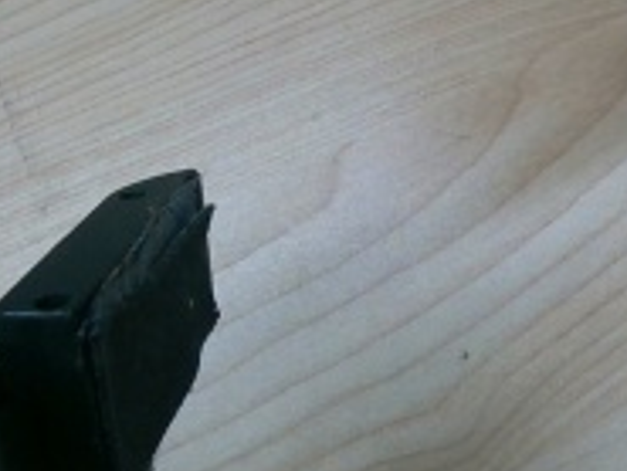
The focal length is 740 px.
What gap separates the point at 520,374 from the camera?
0.155 m

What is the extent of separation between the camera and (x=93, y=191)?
0.611ft

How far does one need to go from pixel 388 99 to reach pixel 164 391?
0.380ft

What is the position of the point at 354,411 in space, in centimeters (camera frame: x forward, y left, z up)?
(15.6, -0.9, -3.7)

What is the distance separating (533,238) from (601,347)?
0.029 meters

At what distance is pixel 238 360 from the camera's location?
0.538 feet

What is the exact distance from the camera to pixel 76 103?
198mm

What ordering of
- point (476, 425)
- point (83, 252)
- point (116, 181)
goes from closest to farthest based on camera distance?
point (83, 252)
point (476, 425)
point (116, 181)

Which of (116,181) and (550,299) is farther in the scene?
(116,181)

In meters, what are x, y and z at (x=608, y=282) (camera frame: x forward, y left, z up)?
(0.161, -0.067, -0.011)

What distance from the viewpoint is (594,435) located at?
0.148m

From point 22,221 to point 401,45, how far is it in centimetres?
10.4

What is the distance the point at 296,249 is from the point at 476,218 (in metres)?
0.043

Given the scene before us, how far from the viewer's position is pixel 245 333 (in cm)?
16.6

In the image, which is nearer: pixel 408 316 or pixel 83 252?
pixel 83 252

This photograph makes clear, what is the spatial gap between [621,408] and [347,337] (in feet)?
0.200

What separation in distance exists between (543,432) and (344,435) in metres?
0.042

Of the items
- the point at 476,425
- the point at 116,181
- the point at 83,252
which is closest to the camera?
the point at 83,252

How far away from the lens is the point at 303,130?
0.187 metres

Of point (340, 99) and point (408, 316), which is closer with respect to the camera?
point (408, 316)

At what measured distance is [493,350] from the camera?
15.8 cm

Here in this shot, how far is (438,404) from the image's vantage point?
15.5 centimetres

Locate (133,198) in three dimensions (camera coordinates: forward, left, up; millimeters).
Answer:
(102, 24, 5)
